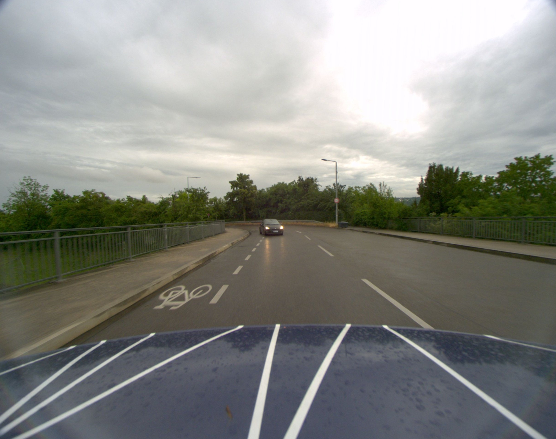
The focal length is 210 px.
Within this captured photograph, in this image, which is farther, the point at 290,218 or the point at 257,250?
the point at 290,218

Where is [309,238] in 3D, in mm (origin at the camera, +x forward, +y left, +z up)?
(15210, -2325, -1419)

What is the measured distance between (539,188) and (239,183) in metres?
38.3

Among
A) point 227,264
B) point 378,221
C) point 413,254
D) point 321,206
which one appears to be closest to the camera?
point 227,264

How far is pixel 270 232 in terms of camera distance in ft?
57.6

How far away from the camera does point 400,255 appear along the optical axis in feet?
28.4

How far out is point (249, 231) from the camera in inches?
987

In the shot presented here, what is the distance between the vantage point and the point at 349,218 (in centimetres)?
3955

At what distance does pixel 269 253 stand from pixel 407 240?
377 inches

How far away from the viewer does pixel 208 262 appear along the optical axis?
801 centimetres

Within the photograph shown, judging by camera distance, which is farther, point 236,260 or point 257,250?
point 257,250

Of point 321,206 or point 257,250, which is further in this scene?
point 321,206

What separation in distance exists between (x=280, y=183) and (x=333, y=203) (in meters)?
21.2

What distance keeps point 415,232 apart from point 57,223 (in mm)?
53271

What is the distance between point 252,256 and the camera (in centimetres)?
919

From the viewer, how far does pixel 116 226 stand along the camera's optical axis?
1198 inches

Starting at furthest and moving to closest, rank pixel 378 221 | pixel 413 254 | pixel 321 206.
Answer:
pixel 321 206 → pixel 378 221 → pixel 413 254

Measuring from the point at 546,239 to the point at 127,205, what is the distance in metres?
41.9

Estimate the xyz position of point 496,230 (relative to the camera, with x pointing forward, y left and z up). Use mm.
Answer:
(11233, -11756, -617)

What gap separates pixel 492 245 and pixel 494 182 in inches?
400

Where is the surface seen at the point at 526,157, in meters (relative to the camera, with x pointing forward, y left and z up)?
(15.94, -19.02, 4.72)

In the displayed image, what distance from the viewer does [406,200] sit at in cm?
3430

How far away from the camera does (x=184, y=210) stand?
2519 centimetres
